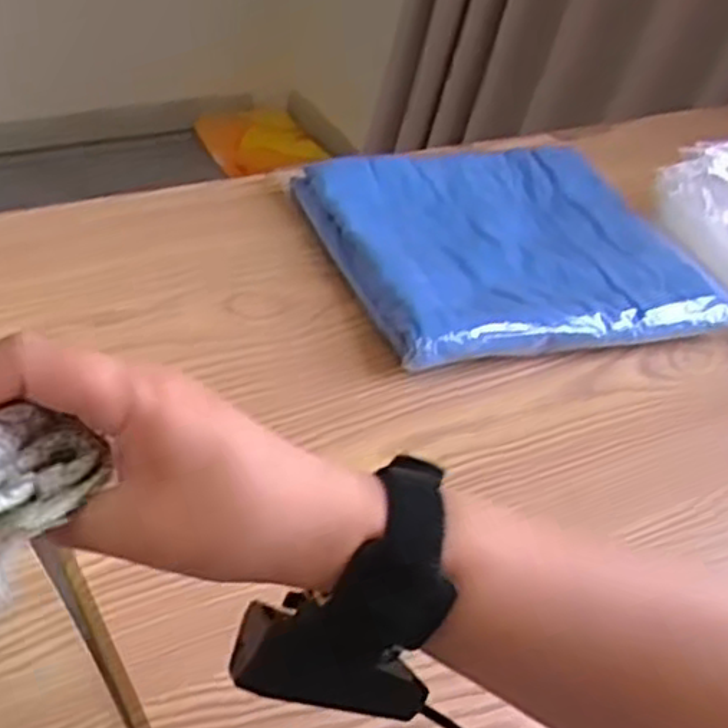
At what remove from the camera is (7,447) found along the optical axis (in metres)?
0.268

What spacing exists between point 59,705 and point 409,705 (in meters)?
0.194

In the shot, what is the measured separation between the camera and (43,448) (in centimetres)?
27.9

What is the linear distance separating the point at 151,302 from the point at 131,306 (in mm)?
17

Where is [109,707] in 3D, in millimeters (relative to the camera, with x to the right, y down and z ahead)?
(-126, 170, 417)

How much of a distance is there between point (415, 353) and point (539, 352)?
0.100m

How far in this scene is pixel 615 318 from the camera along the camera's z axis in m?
0.698

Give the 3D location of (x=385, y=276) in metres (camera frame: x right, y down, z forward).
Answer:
(0.011, -0.059, 0.676)

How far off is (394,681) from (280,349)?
34.3cm

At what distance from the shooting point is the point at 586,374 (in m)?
0.696

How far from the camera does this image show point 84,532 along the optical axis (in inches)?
10.85

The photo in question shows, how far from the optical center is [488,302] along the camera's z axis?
26.80 inches

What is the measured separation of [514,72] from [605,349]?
100.3cm

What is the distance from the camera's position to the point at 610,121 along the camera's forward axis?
4.812ft

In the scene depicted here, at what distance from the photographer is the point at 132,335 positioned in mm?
600

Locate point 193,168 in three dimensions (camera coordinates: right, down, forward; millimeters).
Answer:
(-412, -449, 2198)

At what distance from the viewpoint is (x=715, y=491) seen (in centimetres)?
61.5

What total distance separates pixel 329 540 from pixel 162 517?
54 mm
